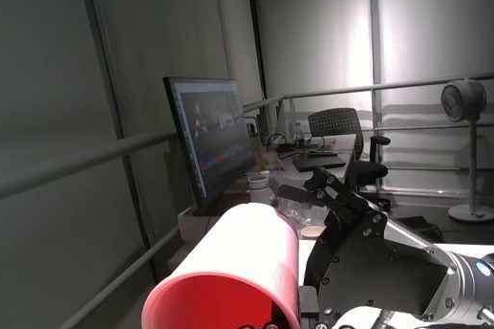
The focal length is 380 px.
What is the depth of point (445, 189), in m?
3.16
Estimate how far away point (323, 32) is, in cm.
305.3
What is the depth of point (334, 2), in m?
2.95
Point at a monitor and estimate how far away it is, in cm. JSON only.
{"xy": [210, 135], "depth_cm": 122.2}
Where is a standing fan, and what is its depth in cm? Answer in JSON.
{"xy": [463, 101], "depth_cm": 241.3}
